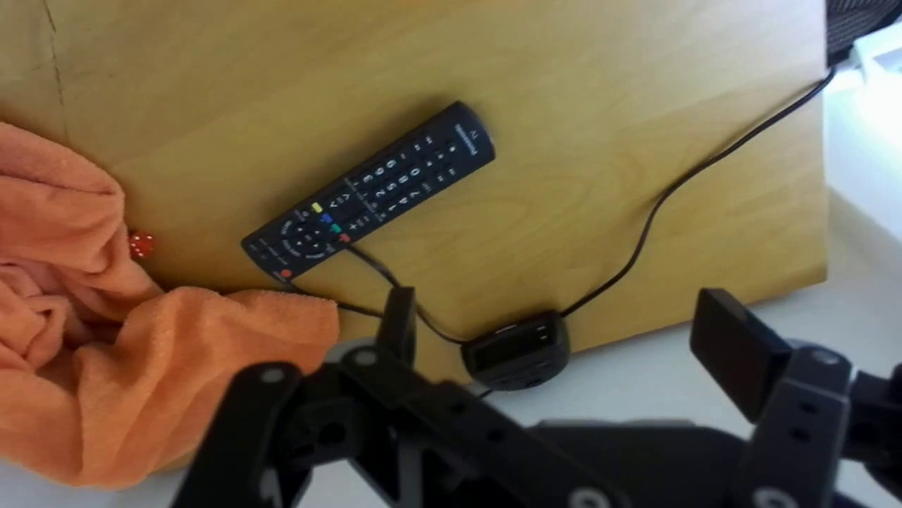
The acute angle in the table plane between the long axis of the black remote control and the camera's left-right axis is 33°.
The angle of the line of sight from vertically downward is 36°.
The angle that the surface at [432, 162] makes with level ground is 1°.
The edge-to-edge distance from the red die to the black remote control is 9.4 centimetres.
